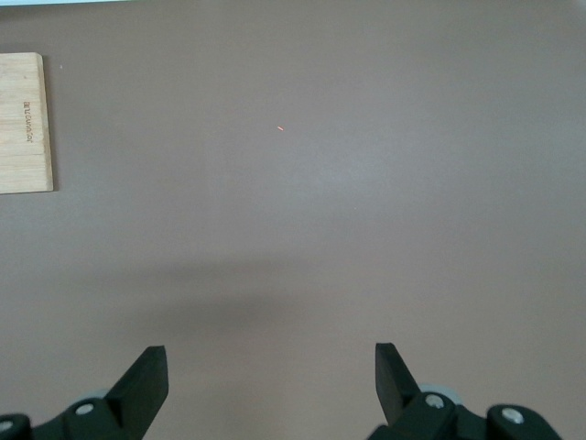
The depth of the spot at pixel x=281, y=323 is 65.9 cm.
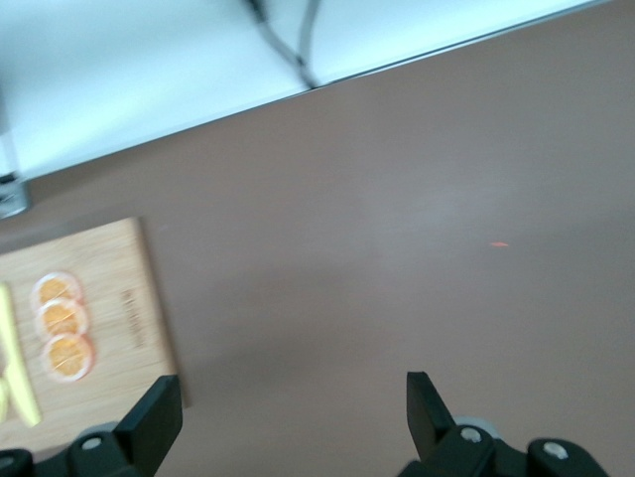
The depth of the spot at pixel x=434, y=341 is 45.5 cm.
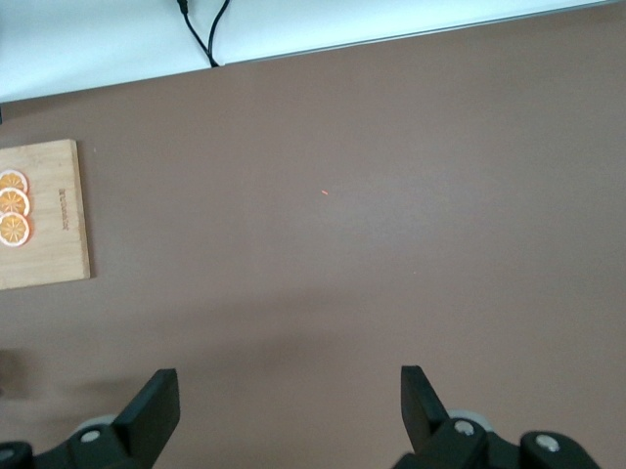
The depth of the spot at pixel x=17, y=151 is 65.0 cm.
